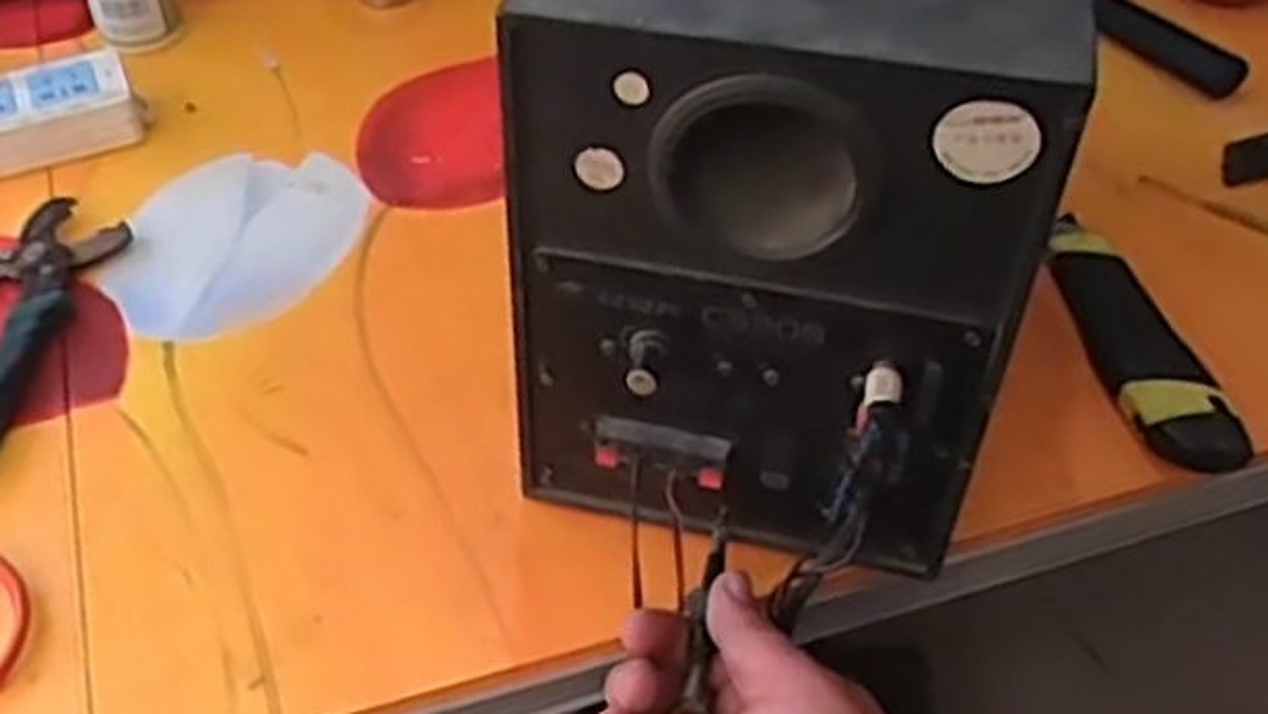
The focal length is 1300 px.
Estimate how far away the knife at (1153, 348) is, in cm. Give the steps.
Edge pixels: (1054, 226), (1238, 471)
Real size across the line of sight: about 13.5 cm
Apparent size = sqrt((1238 - 1054)^2 + (471 - 226)^2) = 306 px
Depth = focal length * real size / apparent size = 1300 * 13.5 / 306 = 57.4 cm
